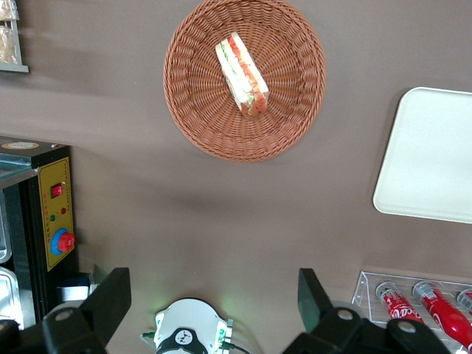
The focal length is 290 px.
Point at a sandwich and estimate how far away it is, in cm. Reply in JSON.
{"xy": [242, 74], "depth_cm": 46.0}
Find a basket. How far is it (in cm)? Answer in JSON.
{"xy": [295, 111], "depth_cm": 55.8}
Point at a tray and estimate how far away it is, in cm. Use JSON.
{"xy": [427, 162], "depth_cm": 59.2}
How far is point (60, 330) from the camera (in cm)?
9.7
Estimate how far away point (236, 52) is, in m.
0.48
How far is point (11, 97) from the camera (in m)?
0.60
